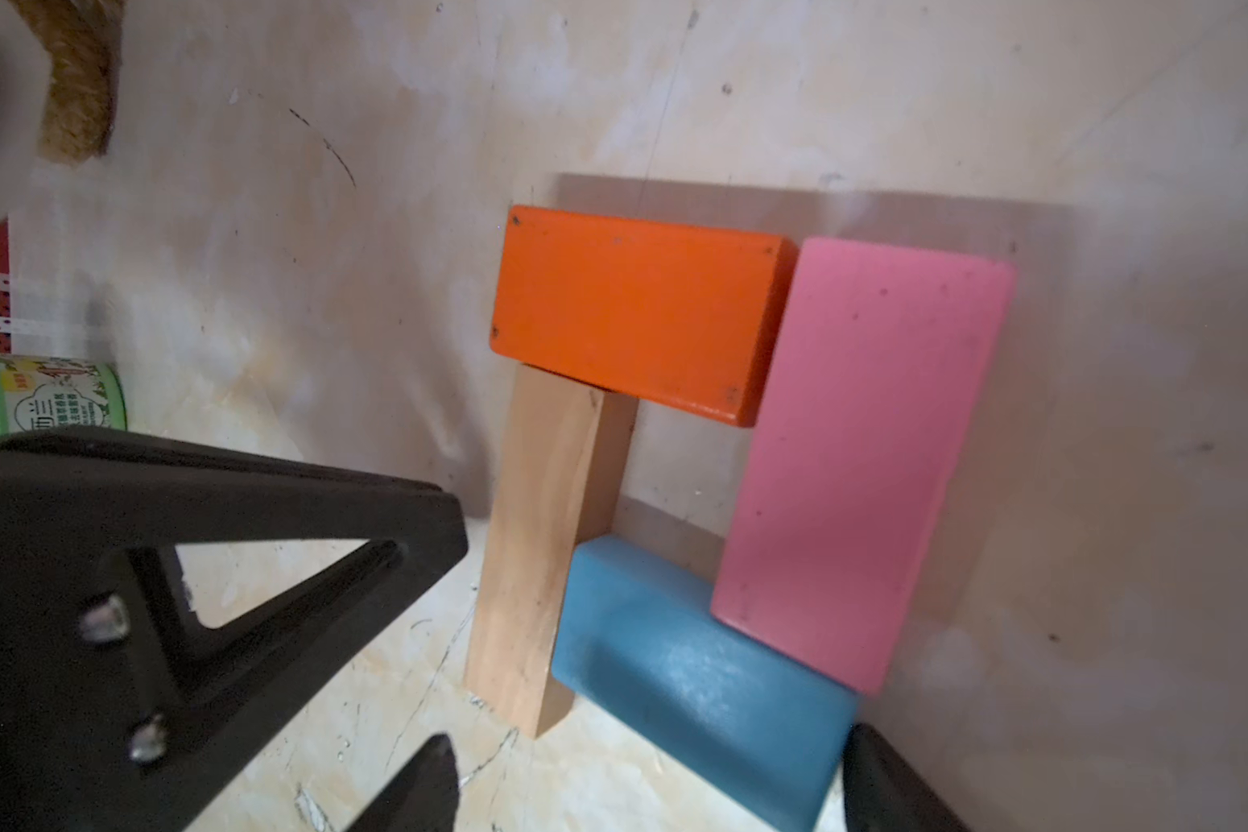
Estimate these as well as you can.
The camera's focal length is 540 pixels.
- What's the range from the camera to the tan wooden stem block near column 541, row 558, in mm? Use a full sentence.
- The camera sees the tan wooden stem block near column 541, row 558 at a depth of 118 mm.
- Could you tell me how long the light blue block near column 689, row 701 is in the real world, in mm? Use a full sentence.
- The longest side of the light blue block near column 689, row 701 is approximately 57 mm.
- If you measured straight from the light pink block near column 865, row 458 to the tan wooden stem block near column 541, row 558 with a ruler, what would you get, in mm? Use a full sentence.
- The straight-line distance between the light pink block near column 865, row 458 and the tan wooden stem block near column 541, row 558 is 69 mm.
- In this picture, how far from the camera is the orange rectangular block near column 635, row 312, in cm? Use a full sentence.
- Seen from the camera, the orange rectangular block near column 635, row 312 lies at a depth of 9.8 cm.
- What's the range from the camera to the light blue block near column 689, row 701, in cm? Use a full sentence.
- The range from the camera to the light blue block near column 689, row 701 is 9.9 cm.
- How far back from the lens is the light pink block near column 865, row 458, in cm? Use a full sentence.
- Along the camera's viewing axis, the light pink block near column 865, row 458 is 7.9 cm out.
